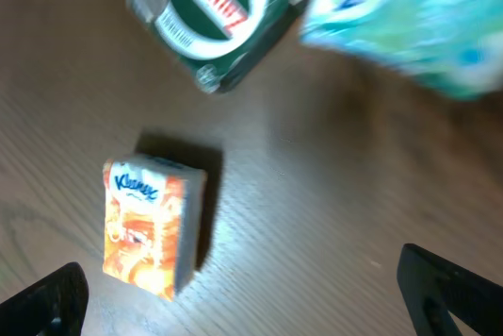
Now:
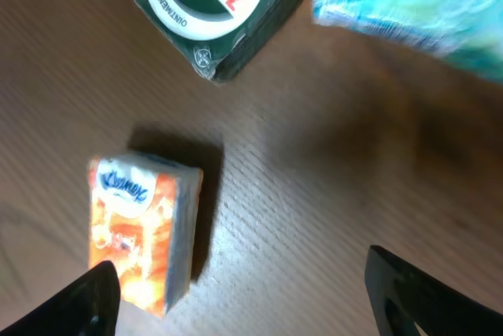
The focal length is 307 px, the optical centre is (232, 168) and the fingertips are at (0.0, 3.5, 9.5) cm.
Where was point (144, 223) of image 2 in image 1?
[155, 219]
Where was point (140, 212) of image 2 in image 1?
[151, 210]
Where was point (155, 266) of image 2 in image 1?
[166, 256]
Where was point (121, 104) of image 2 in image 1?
[130, 112]
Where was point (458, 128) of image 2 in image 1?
[424, 136]
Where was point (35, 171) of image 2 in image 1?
[48, 172]
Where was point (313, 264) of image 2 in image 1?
[303, 253]
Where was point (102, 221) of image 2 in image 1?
[115, 217]
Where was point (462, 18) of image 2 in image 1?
[420, 49]
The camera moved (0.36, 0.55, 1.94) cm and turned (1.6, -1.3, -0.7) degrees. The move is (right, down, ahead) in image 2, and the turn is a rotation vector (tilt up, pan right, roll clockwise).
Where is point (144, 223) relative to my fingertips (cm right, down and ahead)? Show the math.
Match in image 1: (155, 219)
Lens distortion: small
Without the rotation = (155, 219) rotated by (-1.6, 1.3, 0.7) degrees = (161, 227)
Parallax in x = 161 - 144 = 17 px
Pixels from centre = 161 - 232 = -71 px
Depth = (focal length × move right - pixels from centre × move ahead) / parallax = (307 × 0.36 - (-71) × 1.94) / 17 = (110.52 - (-137.74)) / 17 = 248.26 / 17 = 14.6 cm
Right of the camera = (x - centre x) × depth / focal length = (144 - 232) × 14.6 / 307 = -4.2 cm
Down from the camera = (y - centre y) × depth / focal length = (223 - 168) × 14.6 / 307 = 2.6 cm
Offset = (right, down, depth) - fingertips = (-4.2, 2.6, 14.6) - (0.0, 3.5, 9.5) = (-4.2, -0.9, 5.1) cm
Between the fingers? no
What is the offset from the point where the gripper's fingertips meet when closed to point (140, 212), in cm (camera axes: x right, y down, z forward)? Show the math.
Match in image 1: (151, 210)
Lens distortion: small
Without the rotation = (151, 210) rotated by (-1.6, 1.3, 0.7) degrees = (158, 218)
Parallax in x = 158 - 140 = 18 px
Pixels from centre = 158 - 232 = -74 px
Depth = (focal length × move right - pixels from centre × move ahead) / parallax = (307 × 0.36 - (-74) × 1.94) / 18 = (110.52 - (-143.56)) / 18 = 254.08 / 18 = 14.1 cm
Right of the camera = (x - centre x) × depth / focal length = (140 - 232) × 14.1 / 307 = -4.2 cm
Down from the camera = (y - centre y) × depth / focal length = (212 - 168) × 14.1 / 307 = 2.0 cm
Offset = (right, down, depth) - fingertips = (-4.2, 2.0, 14.1) - (0.0, 3.5, 9.5) = (-4.2, -1.5, 4.6) cm
Between the fingers? no
